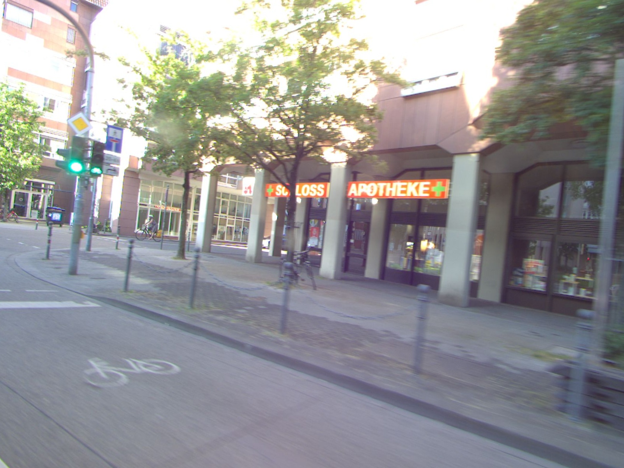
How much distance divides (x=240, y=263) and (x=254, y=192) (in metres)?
3.29

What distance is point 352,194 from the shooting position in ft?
45.2

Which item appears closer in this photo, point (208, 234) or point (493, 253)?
point (493, 253)

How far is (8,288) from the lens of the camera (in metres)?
7.42

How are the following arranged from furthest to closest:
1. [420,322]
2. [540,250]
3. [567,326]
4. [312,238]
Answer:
[312,238], [540,250], [567,326], [420,322]

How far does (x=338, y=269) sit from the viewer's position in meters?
14.1

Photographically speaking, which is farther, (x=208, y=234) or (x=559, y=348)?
(x=208, y=234)

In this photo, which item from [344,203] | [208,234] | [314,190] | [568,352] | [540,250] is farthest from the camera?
[208,234]

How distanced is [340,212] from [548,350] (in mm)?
8659

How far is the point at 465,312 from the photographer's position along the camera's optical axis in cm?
977

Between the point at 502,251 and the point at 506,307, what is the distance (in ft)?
6.16

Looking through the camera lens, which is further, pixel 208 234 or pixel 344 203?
pixel 208 234

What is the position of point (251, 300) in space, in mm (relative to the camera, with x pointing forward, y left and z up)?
(8329, 1277, -1367)

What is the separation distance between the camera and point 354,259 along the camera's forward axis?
17.1m

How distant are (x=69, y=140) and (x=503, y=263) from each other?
140 feet

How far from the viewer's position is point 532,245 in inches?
480

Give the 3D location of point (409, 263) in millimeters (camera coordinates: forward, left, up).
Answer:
(15360, -3961, -1166)

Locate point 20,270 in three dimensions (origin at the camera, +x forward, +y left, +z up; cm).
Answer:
(965, 692, -84)

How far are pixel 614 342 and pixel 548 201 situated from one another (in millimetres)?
15013

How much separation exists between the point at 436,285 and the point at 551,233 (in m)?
4.24

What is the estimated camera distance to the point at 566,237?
36.0 feet

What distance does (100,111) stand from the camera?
518 inches

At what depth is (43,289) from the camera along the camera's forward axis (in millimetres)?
7727
